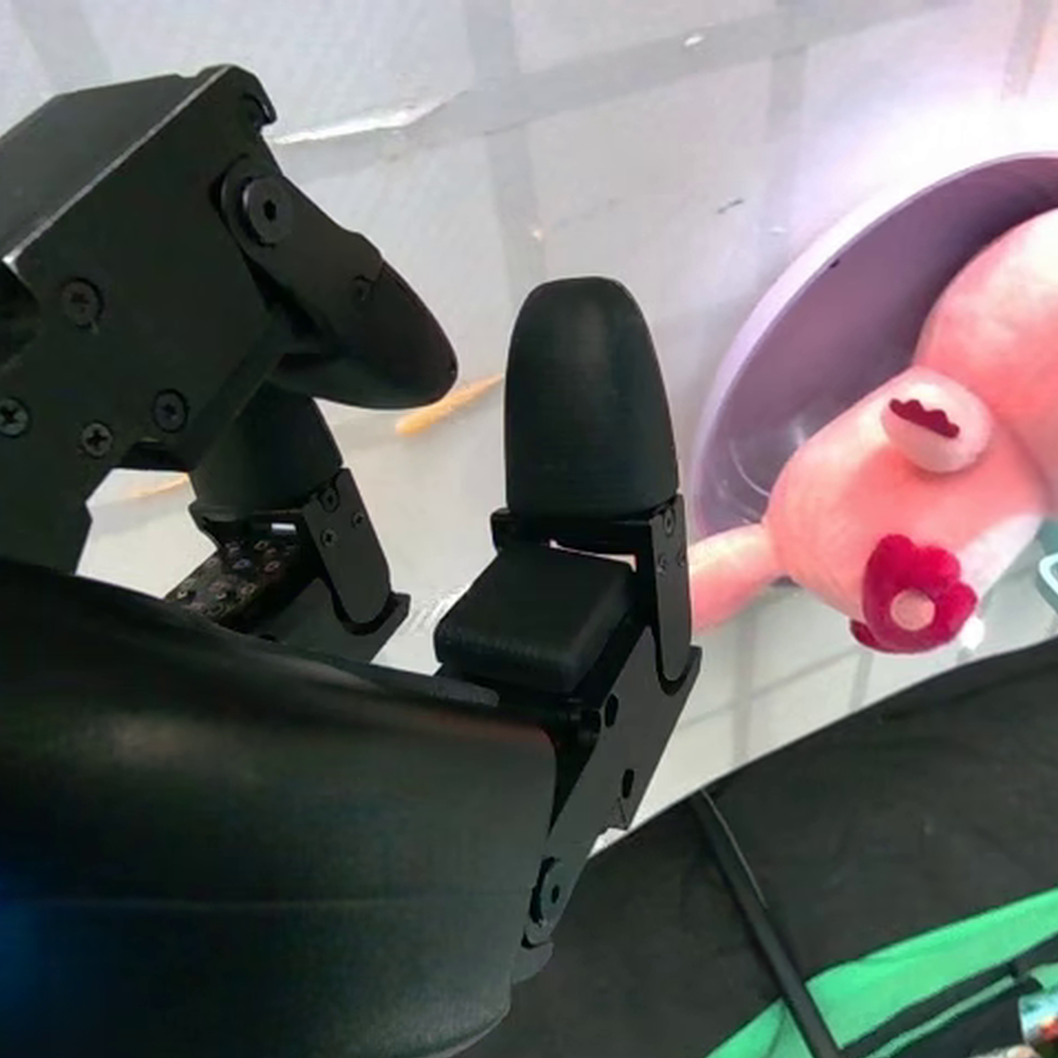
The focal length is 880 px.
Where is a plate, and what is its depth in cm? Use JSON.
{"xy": [794, 356], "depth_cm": 32.8}
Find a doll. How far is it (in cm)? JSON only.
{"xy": [1037, 376], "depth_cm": 26.3}
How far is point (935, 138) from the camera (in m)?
0.298
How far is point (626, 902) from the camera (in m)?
0.951
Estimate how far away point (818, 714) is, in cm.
58.5
